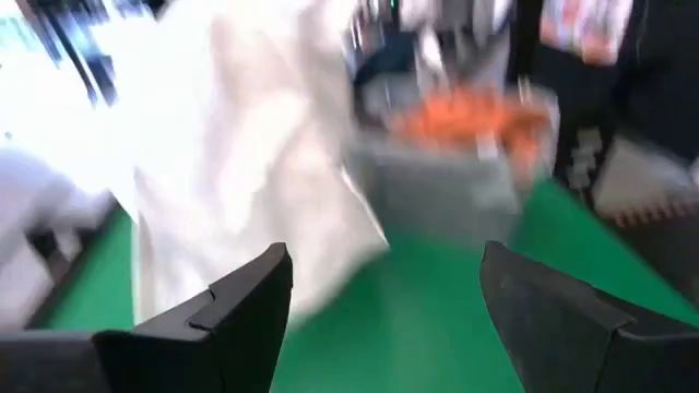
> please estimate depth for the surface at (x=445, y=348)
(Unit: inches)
Roughly 13.8 inches from the viewpoint.
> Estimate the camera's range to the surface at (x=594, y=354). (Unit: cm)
The depth is 6.2 centimeters.
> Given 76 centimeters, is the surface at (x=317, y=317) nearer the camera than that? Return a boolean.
True
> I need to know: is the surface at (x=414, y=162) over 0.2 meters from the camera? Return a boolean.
True
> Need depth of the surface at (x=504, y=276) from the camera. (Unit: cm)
It's roughly 9.0 centimeters from the lens.
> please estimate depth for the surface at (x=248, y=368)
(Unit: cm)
Maybe 7.3 centimeters.
